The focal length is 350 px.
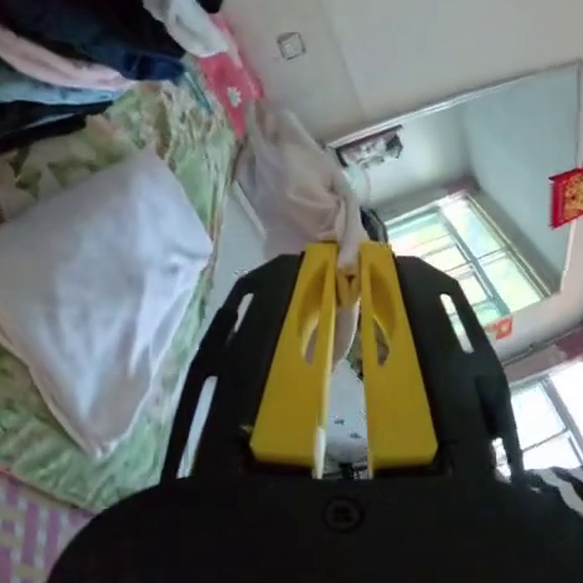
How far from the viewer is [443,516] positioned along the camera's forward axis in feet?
0.155

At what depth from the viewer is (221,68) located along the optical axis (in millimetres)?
1420

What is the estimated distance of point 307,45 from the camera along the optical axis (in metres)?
1.591

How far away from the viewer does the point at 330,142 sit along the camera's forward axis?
6.580 ft

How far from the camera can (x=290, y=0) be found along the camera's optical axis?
1418 millimetres

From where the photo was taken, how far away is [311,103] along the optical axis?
1833mm

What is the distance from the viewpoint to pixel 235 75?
149.3 centimetres

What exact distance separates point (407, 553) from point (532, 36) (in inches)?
96.72

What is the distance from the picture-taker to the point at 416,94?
1.774 m

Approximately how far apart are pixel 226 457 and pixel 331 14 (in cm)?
203.1

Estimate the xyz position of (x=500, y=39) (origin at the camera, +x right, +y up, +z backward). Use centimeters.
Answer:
(116.7, 146.3, -143.5)

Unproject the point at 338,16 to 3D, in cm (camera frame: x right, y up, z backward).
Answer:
(18.4, 142.8, -146.5)

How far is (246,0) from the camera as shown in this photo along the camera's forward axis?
141.7cm

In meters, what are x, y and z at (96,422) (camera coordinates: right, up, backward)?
(-0.196, -0.131, -0.315)

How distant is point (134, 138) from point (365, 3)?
1481 millimetres

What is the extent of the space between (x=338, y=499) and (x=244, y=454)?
0.023 m

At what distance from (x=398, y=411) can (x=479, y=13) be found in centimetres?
223.6

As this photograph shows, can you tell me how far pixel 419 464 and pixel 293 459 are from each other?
0.98 inches
